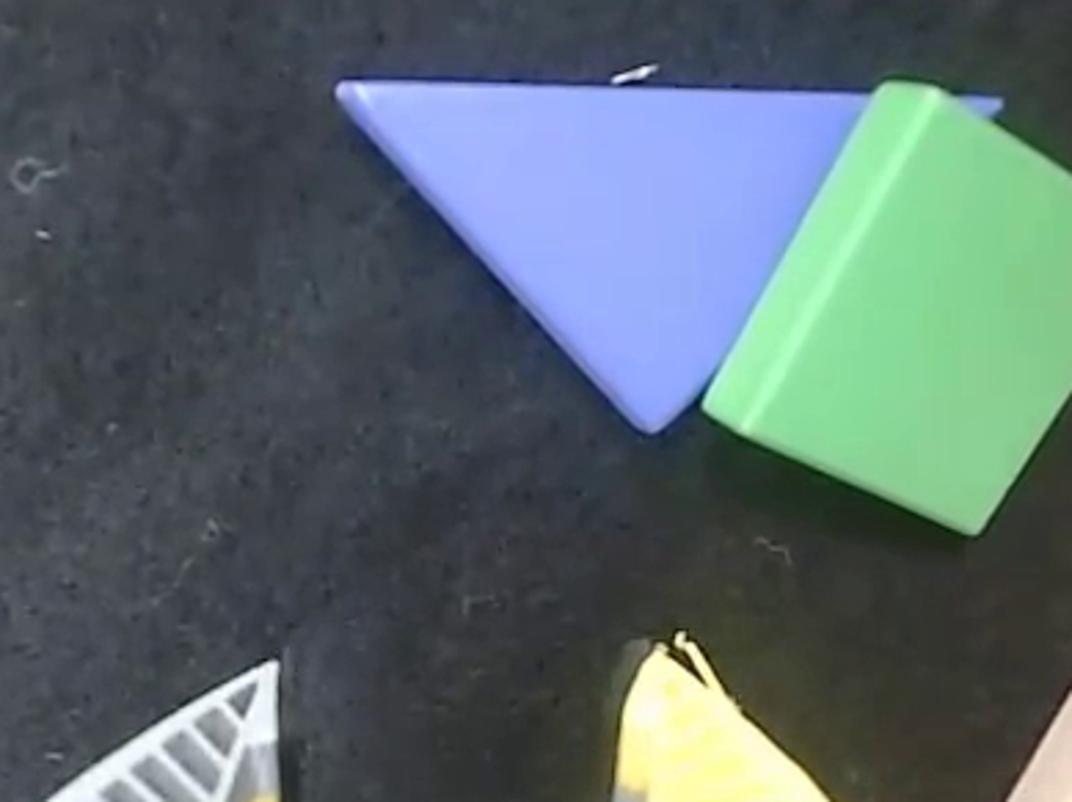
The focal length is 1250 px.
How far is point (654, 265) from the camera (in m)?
0.127
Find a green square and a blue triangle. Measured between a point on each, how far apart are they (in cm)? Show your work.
Green square: at (954, 279), depth ≈ 12.0 cm
Blue triangle: at (637, 213), depth ≈ 12.5 cm
Gap across the image ≈ 3.0 cm
Depth gap = 12.5 − 12.0 = 0.5 cm
Distance = √(gap across the image² + depth gap²) = √(3.0² + 0.5²) = 3.0 cm
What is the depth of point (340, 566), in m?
0.140
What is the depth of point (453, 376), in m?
0.136
